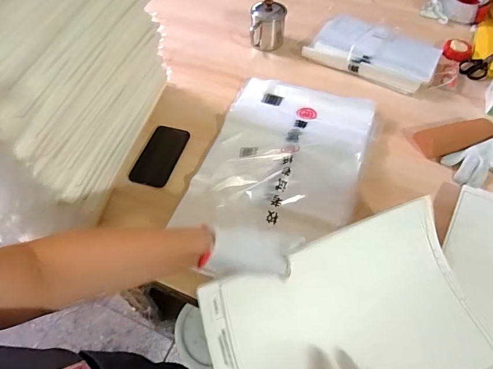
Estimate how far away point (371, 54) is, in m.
0.882
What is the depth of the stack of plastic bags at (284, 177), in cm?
71.5
